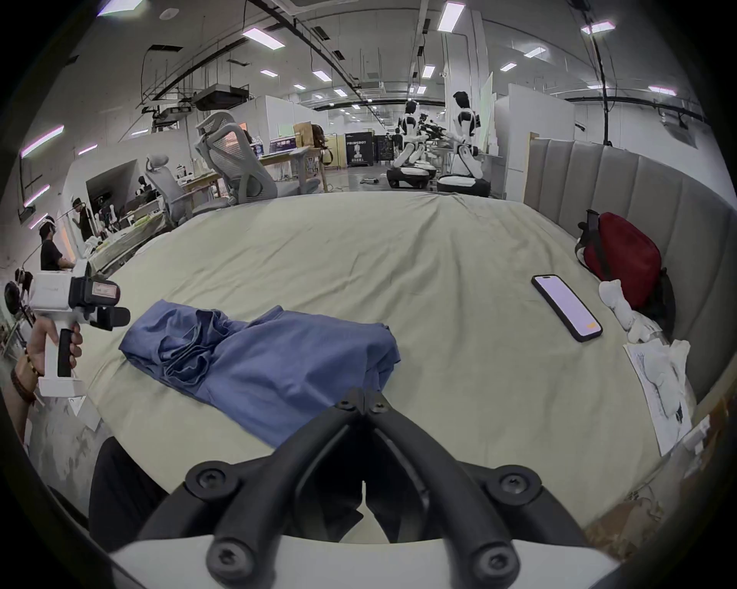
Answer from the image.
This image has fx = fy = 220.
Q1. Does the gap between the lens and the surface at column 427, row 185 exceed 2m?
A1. Yes

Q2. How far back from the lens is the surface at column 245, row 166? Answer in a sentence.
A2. Along the camera's viewing axis, the surface at column 245, row 166 is 0.934m out.

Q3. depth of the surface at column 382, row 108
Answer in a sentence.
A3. The camera is separated from the surface at column 382, row 108 by 5.443m.

